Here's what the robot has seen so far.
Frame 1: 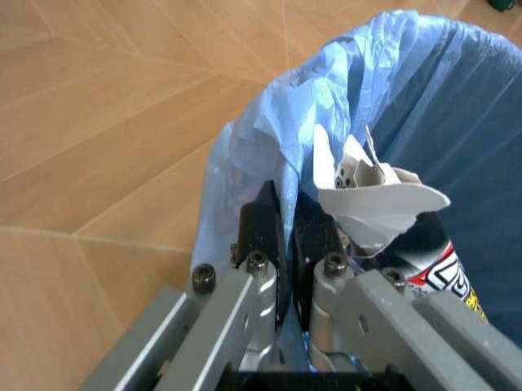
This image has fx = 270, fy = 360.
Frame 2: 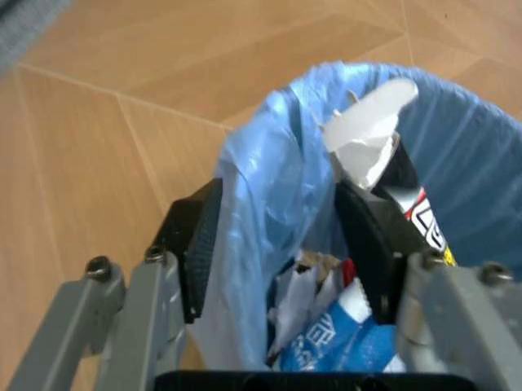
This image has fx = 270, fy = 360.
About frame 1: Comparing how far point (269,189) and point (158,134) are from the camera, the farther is point (158,134).
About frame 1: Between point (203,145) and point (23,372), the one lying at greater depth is point (203,145).
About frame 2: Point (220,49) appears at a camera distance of 0.579 meters.
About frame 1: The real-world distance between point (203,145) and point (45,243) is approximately 0.307 meters.
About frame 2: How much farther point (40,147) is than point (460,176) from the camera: 0.224 meters.
